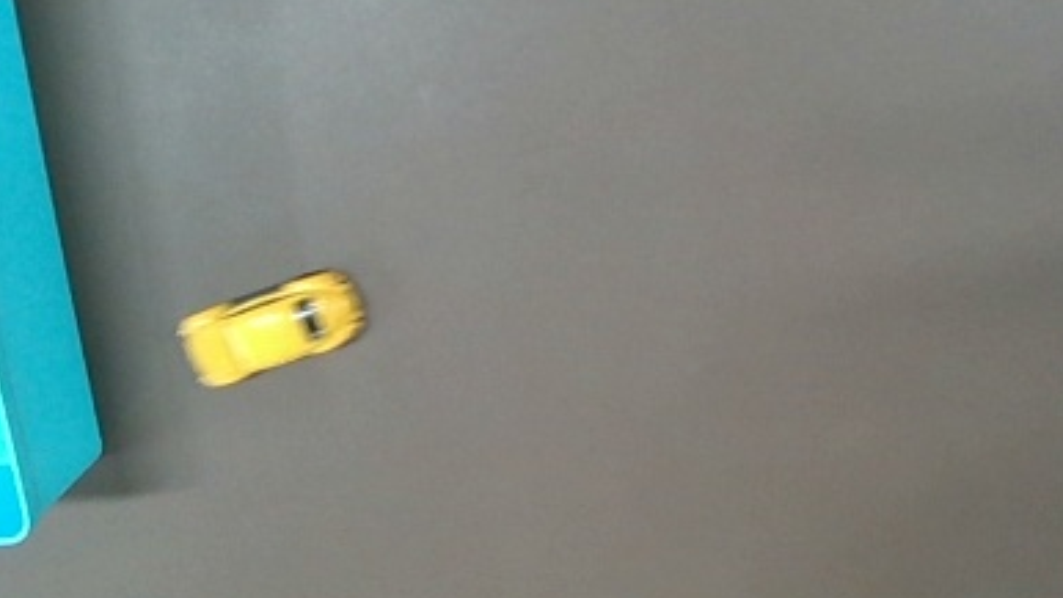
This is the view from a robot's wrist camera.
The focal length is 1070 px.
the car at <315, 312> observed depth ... 0.637 metres
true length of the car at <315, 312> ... 0.109 metres
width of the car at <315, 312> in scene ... 0.045 metres
